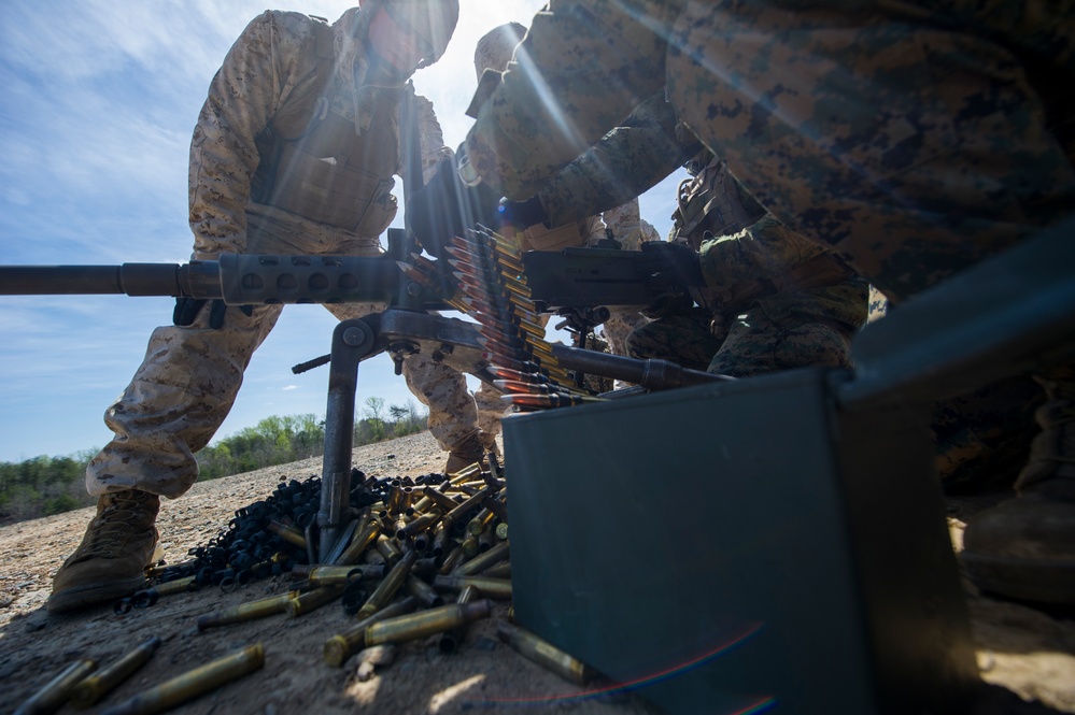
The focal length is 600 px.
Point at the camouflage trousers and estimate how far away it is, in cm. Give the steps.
Position in the image: (218, 366)
Opposite edges: (86, 469), (380, 308)
Size in the image = √((380 - 86)² + (469 - 308)²) = 335 px
Real size ≈ 56.9 cm
Distance = focal length · real size / size in the image = 600 · 56.9 / 335 = 101.9 cm
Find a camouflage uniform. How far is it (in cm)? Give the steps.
Position in the image: (250, 224)
Opposite edges: (168, 495), (353, 9)
Size in the image = √((353 - 168)² + (495 - 9)²) = 520 px
Real size ≈ 104.4 cm
Distance = focal length · real size / size in the image = 600 · 104.4 / 520 = 120.5 cm
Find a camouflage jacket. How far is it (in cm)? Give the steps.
Position in the image: (256, 104)
Opposite edges: (189, 195), (364, 18)
Size in the image = √((364 - 189)² + (195 - 18)²) = 249 px
Real size ≈ 51.4 cm
Distance = focal length · real size / size in the image = 600 · 51.4 / 249 = 123.9 cm
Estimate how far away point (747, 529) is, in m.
0.359
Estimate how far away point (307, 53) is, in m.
1.323
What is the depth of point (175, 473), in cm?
94.7
